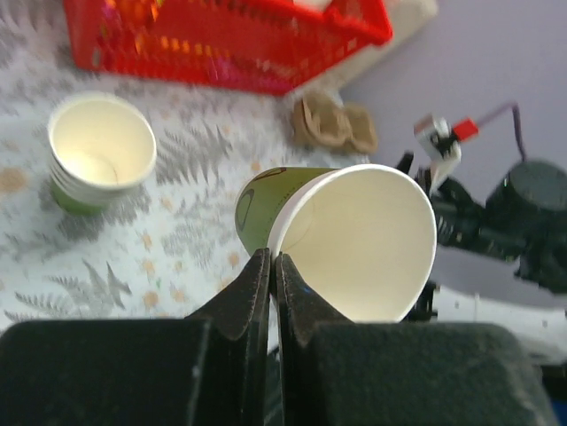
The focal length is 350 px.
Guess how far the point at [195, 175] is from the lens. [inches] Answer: approximately 21.2 in
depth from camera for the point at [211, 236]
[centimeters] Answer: approximately 52.7 cm
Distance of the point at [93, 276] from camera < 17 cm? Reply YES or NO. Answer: NO
